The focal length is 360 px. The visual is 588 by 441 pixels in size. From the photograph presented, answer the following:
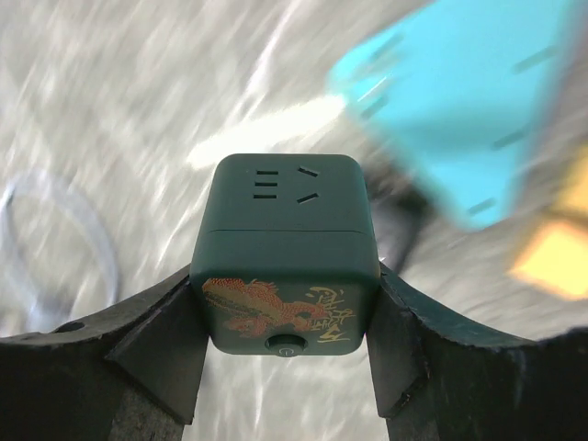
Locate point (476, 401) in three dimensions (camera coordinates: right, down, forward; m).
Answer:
(0.027, 0.028, 0.055)

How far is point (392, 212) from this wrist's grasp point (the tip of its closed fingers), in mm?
139

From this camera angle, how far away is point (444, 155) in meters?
0.24

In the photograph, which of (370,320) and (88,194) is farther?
(88,194)

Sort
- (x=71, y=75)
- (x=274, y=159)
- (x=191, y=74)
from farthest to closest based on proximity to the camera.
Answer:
(x=71, y=75)
(x=191, y=74)
(x=274, y=159)

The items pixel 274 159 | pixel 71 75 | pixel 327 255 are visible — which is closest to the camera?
pixel 327 255

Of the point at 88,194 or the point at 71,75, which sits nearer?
the point at 71,75

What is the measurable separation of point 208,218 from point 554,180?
0.22m

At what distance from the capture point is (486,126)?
0.736 ft

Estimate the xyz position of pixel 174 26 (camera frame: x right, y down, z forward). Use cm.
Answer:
(-9.9, -15.0, 27.9)

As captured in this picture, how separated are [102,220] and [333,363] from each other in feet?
0.90

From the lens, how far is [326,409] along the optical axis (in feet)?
1.15

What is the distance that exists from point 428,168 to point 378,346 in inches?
6.50

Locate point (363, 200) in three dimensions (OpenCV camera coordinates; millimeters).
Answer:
(21, -6, 124)

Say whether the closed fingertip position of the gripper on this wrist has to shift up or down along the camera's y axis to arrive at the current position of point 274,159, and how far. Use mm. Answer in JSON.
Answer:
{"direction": "up", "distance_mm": 41}

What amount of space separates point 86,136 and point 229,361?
265 millimetres

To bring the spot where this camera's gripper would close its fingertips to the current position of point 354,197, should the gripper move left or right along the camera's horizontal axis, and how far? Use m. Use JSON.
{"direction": "right", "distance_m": 0.023}

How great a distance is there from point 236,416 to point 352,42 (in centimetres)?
38.8

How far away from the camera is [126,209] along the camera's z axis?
1.173 feet

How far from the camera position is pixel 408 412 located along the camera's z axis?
82 millimetres

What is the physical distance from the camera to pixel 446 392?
2.38 inches

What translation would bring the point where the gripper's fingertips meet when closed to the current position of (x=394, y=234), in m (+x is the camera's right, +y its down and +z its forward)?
(0.075, -0.007, 0.121)

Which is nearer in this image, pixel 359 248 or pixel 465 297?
pixel 359 248

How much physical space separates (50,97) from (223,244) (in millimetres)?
351

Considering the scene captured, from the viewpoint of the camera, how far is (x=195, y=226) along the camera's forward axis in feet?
1.09

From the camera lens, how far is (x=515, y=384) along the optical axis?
0.05 meters

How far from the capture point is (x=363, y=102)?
9.74 inches
